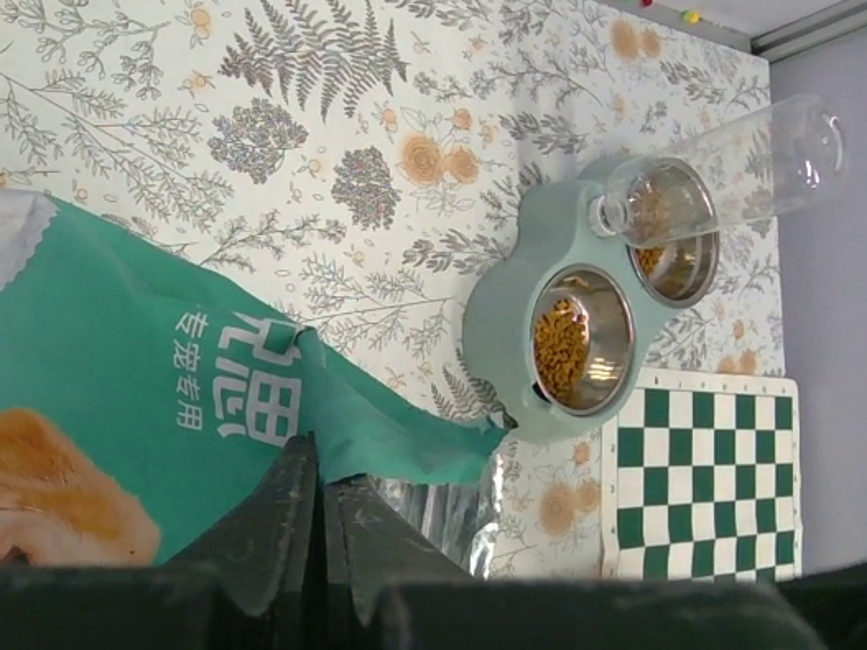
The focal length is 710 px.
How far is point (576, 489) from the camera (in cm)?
62.3
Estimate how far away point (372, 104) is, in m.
0.533
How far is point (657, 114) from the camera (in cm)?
70.1
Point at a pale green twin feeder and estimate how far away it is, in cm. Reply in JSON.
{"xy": [739, 175], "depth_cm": 47.7}
